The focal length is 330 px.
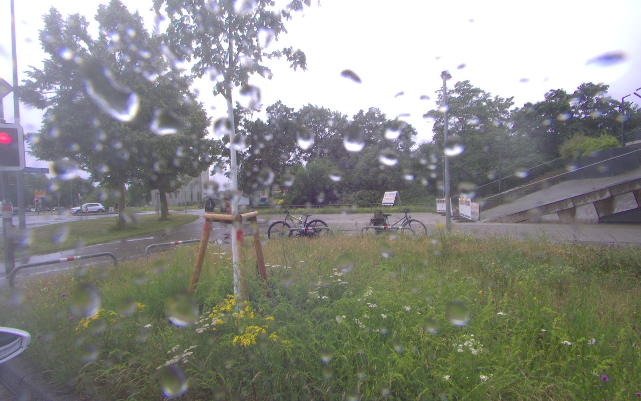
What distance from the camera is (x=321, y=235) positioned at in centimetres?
938

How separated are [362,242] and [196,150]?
21.8 meters

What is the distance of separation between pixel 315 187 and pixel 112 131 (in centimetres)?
3077

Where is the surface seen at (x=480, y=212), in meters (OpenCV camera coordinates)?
(7.70, 0.25, 15.85)

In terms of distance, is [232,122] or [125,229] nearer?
[232,122]

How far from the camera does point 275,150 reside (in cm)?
4969

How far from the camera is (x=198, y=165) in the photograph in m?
28.2

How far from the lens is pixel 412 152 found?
43092mm

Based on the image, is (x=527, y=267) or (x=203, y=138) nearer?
(x=527, y=267)

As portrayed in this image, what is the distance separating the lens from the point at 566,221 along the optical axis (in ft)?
43.9

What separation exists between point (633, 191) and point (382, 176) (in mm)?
28792

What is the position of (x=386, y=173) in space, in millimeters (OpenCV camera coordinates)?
(8218, -3933, 41002)

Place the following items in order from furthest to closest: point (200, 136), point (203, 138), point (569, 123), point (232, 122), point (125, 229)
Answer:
point (569, 123)
point (203, 138)
point (200, 136)
point (125, 229)
point (232, 122)

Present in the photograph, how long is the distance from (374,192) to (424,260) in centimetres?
3457

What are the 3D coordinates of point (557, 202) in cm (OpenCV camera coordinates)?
(976, -19, 1353)

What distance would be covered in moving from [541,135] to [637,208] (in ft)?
101

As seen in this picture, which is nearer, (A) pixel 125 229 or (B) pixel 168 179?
(A) pixel 125 229

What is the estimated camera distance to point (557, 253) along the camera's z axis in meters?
5.58

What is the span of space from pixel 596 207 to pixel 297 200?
104ft

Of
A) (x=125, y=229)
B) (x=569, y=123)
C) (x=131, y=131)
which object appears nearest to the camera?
(x=131, y=131)

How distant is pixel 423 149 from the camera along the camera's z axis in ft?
145

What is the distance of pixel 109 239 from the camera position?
12.9m

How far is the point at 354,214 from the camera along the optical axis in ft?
93.0
